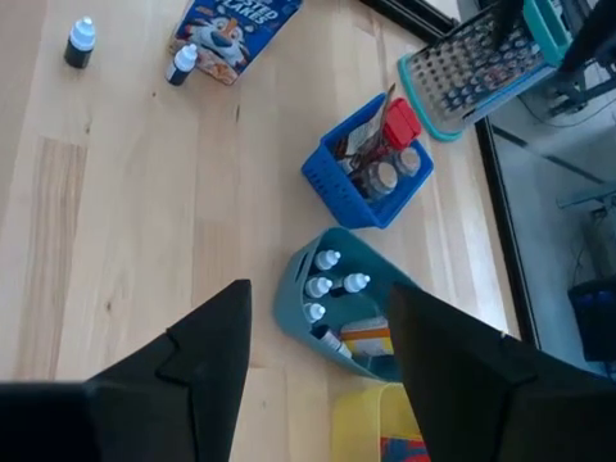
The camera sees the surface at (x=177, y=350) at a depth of 0.067 metres.
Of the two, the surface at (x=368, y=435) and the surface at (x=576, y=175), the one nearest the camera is the surface at (x=368, y=435).
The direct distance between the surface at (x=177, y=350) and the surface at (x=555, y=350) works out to 2.861 metres.
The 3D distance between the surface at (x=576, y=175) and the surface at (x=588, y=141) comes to 0.654 metres.
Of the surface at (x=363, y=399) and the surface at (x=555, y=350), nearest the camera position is the surface at (x=363, y=399).
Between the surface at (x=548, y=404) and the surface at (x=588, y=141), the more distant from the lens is the surface at (x=588, y=141).
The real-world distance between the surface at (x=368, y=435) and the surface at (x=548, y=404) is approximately 0.339 metres.
